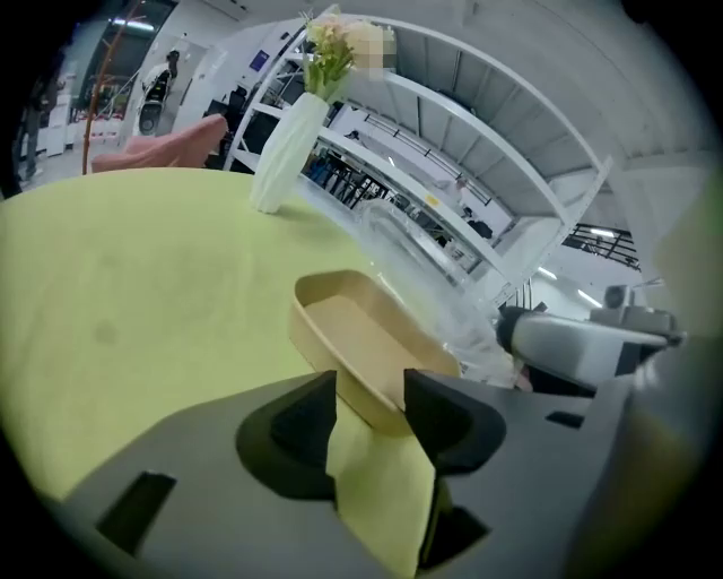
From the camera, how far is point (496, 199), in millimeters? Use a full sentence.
The z-distance from the camera to point (496, 199) is 988 mm.
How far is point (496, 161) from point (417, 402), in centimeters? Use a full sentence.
The actual distance between point (496, 161) and point (417, 402) is close to 110.9 cm.
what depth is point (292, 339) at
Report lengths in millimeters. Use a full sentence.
In camera coordinates, point (292, 339) has a depth of 134 mm.
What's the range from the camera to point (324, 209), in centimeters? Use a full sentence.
From the lens, point (324, 209) is about 98.7 cm away.
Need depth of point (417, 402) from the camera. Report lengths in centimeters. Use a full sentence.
Measured from the camera, point (417, 402) is 7.5 cm away.
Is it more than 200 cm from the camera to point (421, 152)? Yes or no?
Yes
